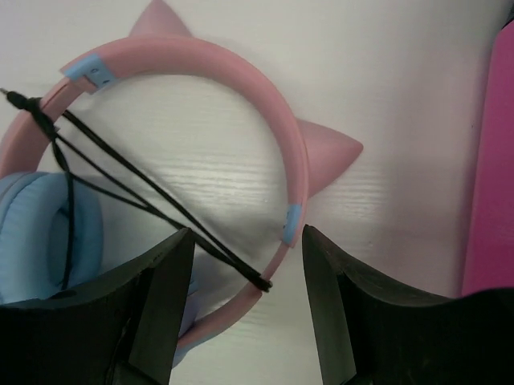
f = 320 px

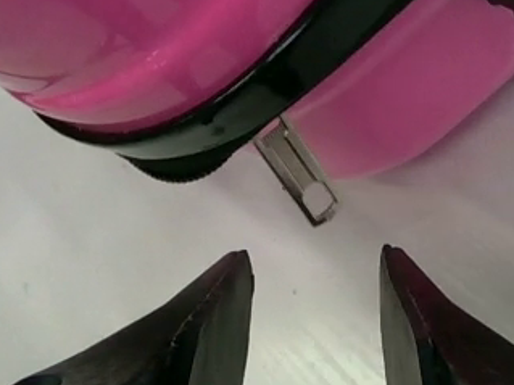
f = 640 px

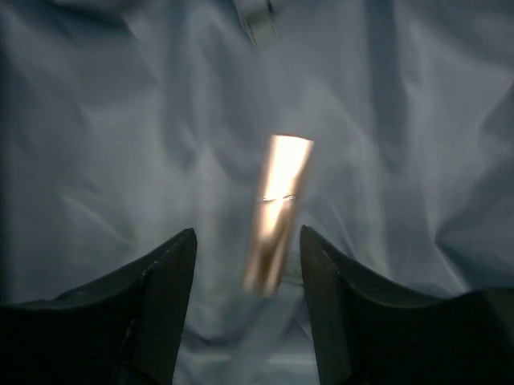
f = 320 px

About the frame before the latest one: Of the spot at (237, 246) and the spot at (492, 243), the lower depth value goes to the spot at (492, 243).
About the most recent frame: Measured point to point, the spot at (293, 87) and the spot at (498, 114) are 17.7 centimetres apart.
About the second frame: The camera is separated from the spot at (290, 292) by 25.0 centimetres.
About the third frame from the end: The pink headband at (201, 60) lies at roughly 19.1 centimetres from the camera.
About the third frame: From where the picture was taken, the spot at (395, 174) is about 28.0 centimetres away.
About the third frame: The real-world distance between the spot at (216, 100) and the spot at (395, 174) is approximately 17.5 centimetres.
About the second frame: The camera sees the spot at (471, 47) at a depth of 17.3 centimetres.
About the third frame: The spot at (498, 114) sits 26.8 centimetres from the camera.
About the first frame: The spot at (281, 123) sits 18.8 centimetres from the camera.
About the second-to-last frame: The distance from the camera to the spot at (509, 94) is 21.8 centimetres.
